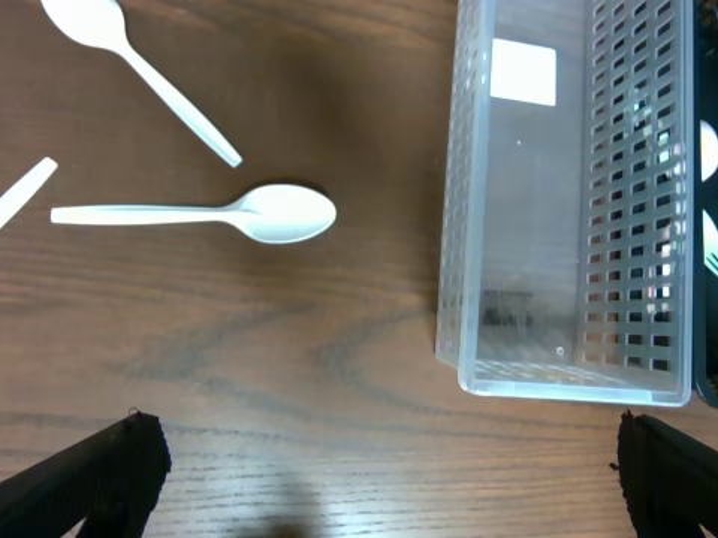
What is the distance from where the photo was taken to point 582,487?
323 mm

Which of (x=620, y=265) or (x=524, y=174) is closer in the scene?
(x=620, y=265)

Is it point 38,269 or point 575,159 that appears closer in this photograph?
point 38,269

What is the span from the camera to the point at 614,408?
33.3cm

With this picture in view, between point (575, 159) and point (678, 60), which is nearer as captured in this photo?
point (678, 60)

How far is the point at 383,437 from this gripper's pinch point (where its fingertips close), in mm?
227

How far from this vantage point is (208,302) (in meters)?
0.30

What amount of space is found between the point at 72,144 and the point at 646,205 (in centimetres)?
35.0

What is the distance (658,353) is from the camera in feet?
0.85

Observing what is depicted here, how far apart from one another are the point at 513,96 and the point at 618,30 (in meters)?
0.08

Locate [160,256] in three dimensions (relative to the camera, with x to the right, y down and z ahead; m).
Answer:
(-0.120, -0.008, 0.303)

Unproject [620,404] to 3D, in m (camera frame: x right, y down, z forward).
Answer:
(0.186, 0.096, 0.334)

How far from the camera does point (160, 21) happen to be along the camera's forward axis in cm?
31.9

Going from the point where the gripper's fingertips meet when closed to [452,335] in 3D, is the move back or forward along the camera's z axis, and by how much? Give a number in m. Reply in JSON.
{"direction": "forward", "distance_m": 0.189}

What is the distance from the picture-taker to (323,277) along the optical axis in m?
0.32

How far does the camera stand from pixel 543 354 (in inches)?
12.91

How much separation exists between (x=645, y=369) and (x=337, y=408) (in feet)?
0.60

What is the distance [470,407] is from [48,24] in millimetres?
360

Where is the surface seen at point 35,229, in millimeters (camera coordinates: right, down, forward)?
(-190, -23, 295)

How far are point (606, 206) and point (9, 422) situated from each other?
38.7cm

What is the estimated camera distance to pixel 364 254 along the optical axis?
320mm

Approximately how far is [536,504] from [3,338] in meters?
0.34

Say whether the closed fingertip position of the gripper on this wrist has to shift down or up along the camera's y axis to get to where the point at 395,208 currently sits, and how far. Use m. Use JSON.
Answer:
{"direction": "up", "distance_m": 0.075}

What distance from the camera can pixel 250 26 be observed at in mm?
326

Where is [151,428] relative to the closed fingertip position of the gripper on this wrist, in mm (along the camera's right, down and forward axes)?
(-45, -3, 2)
